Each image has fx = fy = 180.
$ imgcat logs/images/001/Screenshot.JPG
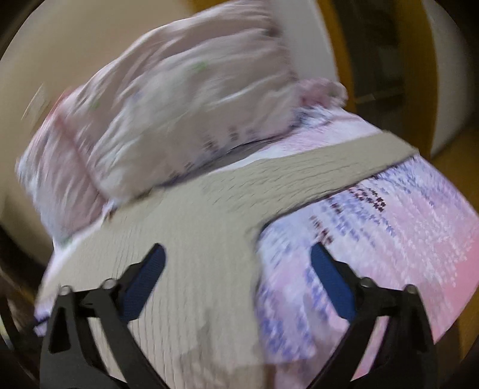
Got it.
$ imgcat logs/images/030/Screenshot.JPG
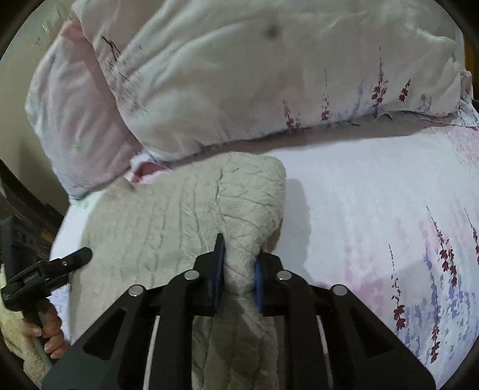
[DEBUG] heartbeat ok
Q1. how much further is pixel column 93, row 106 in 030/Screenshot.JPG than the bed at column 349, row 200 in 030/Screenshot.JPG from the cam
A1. That's about 7.8 centimetres.

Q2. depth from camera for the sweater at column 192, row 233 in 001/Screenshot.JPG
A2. 25.6 centimetres from the camera.

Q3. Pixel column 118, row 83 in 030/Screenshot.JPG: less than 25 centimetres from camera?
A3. yes

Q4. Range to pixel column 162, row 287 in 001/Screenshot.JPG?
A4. 20.2 centimetres or so.

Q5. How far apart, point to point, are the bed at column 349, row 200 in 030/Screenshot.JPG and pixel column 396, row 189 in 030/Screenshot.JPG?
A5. Close to 4.9 centimetres.

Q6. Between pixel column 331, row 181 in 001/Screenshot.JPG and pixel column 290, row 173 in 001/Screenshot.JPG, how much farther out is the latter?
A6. Pixel column 290, row 173 in 001/Screenshot.JPG is 3.9 centimetres farther back.

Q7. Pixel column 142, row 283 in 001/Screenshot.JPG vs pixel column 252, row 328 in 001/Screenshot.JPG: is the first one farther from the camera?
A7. no

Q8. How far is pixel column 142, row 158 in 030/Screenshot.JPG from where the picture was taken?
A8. Looks like 26.1 centimetres.

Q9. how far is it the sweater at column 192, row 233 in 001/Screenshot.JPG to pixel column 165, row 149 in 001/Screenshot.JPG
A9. My estimate is 16.6 centimetres.

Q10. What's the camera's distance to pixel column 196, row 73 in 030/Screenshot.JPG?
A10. Around 12.9 centimetres.

